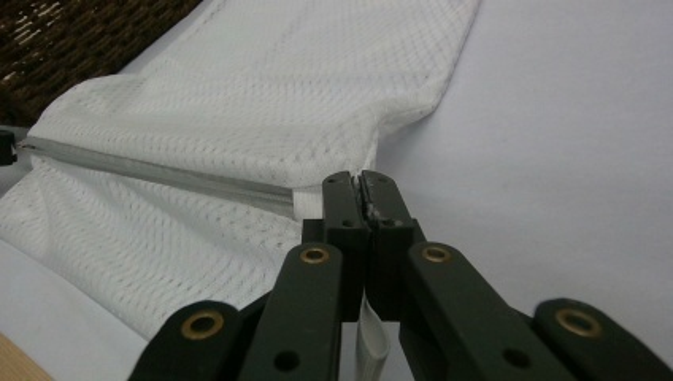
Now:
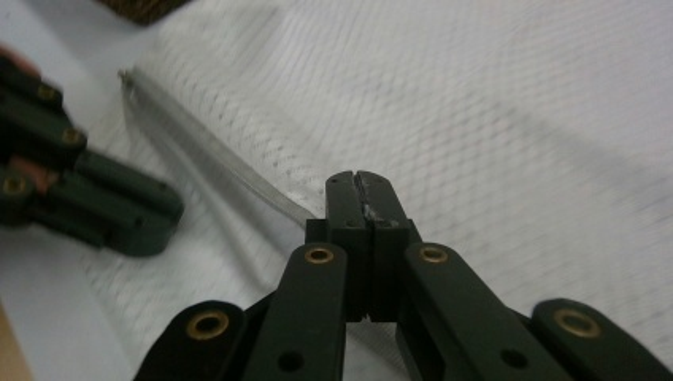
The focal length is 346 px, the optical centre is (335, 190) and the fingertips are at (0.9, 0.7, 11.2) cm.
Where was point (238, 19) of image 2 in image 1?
[103, 91]
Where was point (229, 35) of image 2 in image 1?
[98, 101]
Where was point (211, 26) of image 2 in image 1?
[84, 99]
